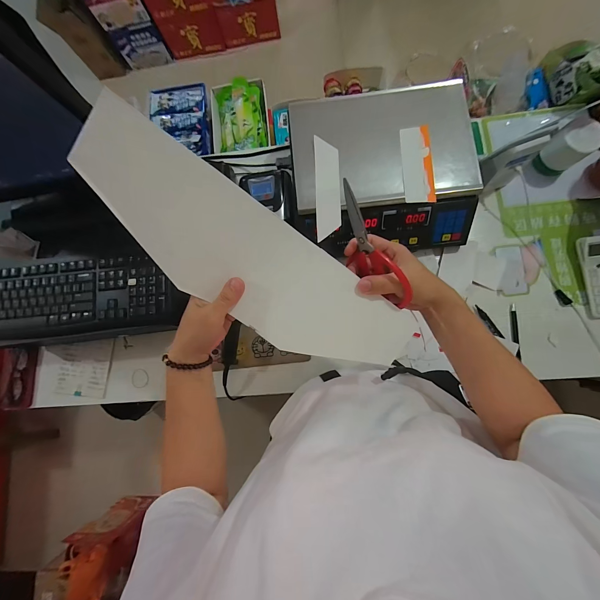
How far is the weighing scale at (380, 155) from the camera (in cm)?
54.1
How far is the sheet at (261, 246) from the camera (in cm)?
29.9
